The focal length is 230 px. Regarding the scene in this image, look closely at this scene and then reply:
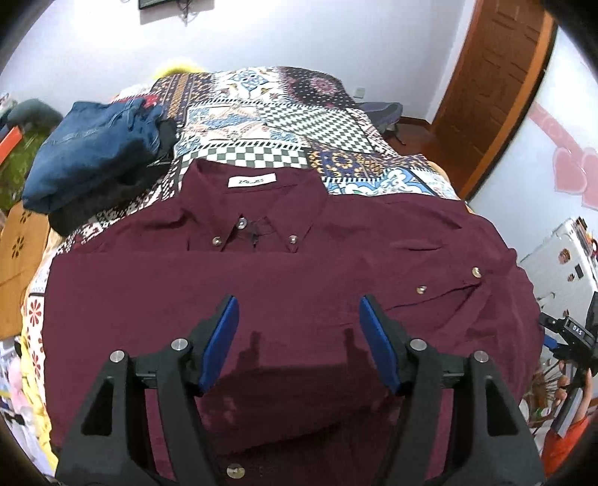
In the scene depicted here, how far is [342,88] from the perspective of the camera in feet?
2.119

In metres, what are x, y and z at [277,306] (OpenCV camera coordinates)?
(-0.019, 0.058, 0.203)

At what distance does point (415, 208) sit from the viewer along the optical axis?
0.276 m

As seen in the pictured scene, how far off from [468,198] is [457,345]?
4.161 feet

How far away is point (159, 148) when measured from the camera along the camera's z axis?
0.949 ft

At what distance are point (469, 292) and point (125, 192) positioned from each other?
437 mm

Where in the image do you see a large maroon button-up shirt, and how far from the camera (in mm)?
[299,283], 221 mm

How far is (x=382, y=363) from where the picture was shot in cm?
7.6

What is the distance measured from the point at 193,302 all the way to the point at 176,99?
542 mm

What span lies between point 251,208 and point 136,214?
0.498 ft

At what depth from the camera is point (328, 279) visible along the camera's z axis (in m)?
0.221

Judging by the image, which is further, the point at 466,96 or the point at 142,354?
the point at 466,96

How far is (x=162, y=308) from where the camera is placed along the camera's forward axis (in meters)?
0.180

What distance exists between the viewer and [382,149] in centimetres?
51.1

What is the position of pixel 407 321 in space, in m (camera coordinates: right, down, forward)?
(0.088, 0.065, 0.164)

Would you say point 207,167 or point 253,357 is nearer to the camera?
point 253,357

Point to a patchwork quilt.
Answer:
(283, 123)

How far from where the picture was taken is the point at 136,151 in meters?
0.230

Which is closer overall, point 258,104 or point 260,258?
point 260,258
